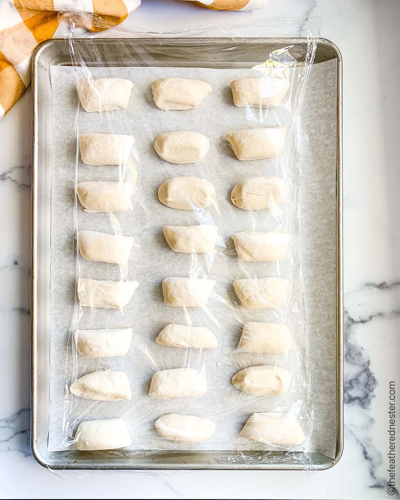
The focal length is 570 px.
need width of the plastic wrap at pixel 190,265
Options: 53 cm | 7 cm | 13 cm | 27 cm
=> 27 cm
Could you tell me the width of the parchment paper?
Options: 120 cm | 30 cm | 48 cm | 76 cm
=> 30 cm
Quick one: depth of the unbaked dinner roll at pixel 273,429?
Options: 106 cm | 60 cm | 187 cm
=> 60 cm
